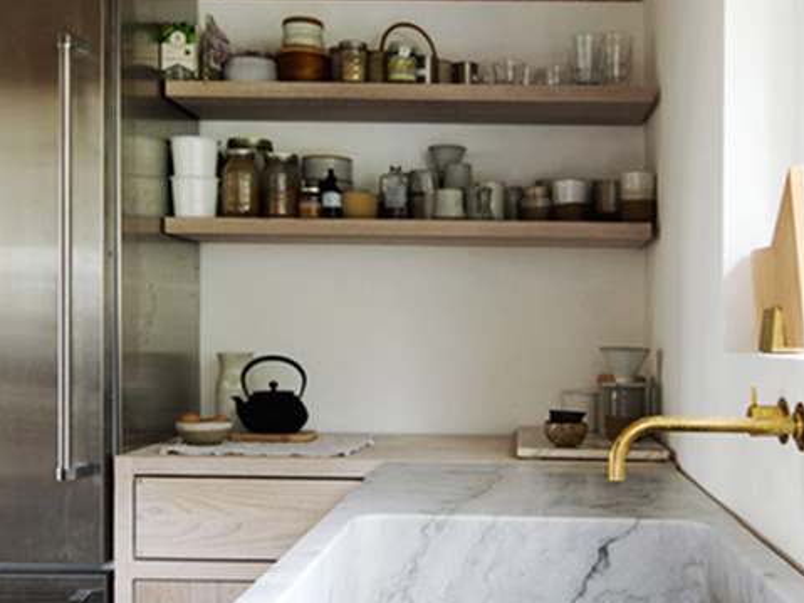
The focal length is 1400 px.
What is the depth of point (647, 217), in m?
3.23
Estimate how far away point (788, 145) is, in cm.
233.5
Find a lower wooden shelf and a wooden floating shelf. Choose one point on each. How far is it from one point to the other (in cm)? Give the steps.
Lower wooden shelf: pixel (410, 234), depth ≈ 331.1 cm
Wooden floating shelf: pixel (407, 103), depth ≈ 335.0 cm
Difference across the image ≈ 31.8 cm
Depth difference = 335.0 - 331.1 = 3.9 cm
Straight-line distance = √(difference across the image² + depth difference²) = √(31.8² + 3.9²) = 32.0 cm
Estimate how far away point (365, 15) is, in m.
3.64
